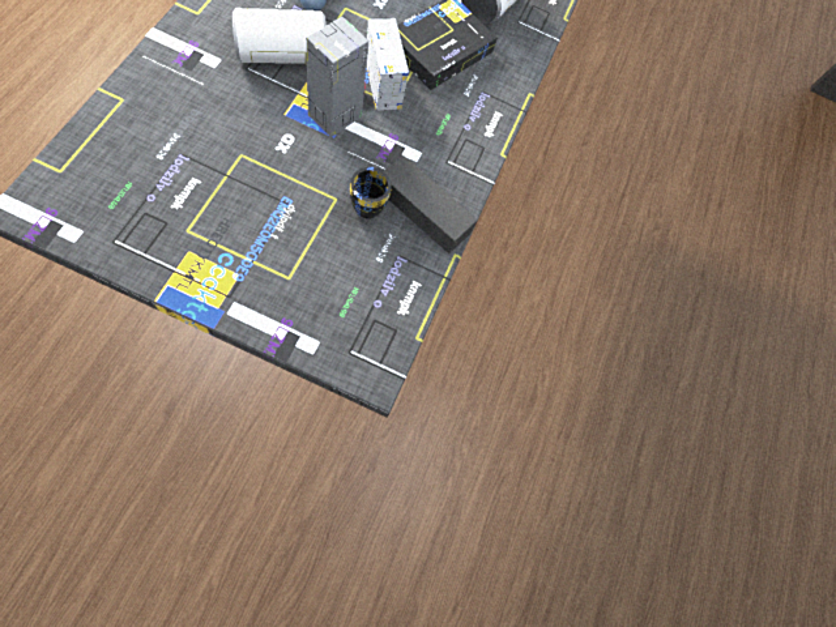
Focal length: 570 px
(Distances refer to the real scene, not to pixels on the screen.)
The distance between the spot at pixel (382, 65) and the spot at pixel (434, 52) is 11.9 cm.
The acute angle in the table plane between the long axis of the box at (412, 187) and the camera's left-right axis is 43°.
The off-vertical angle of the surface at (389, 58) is 90°.
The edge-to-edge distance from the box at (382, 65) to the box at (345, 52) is 2.5 cm.
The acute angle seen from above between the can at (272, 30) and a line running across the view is 8°.
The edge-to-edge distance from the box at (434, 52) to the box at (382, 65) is 1.1 cm.
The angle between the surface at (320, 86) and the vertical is 0°.
